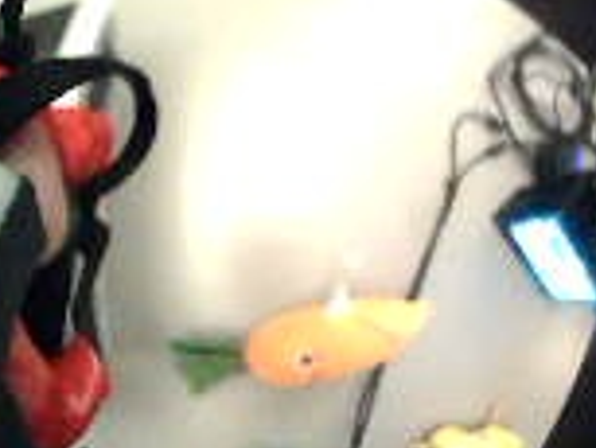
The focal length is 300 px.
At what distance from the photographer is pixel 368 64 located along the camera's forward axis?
0.308 meters

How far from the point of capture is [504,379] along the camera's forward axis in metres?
0.298

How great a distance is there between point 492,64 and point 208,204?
416 mm

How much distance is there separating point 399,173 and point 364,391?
0.232 meters

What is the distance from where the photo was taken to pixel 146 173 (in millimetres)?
287

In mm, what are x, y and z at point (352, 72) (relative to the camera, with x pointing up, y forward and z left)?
(174, 306, -62)

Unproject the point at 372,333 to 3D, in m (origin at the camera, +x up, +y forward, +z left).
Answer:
(-0.101, 0.261, -0.064)

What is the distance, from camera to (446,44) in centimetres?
31.7

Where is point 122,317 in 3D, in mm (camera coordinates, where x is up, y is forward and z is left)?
(-102, 276, 177)

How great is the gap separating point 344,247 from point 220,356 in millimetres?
160

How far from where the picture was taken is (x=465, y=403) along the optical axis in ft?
0.972

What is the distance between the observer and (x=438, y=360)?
0.297 metres

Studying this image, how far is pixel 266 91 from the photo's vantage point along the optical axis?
0.298 meters

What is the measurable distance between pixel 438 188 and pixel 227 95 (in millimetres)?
254

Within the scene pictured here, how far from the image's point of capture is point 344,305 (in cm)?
26.3

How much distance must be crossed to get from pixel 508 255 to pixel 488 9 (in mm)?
385

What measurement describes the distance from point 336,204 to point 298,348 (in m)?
0.140

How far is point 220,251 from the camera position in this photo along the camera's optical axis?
28.5 centimetres
